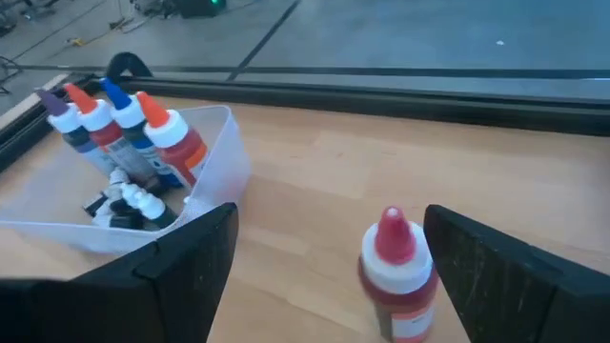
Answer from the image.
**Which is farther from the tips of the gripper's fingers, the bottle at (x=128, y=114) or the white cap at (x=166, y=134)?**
The bottle.

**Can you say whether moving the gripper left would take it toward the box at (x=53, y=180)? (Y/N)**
Y.

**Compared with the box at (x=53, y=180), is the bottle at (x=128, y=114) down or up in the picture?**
Up.

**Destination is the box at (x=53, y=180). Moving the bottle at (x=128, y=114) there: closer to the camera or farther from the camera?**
Farther.

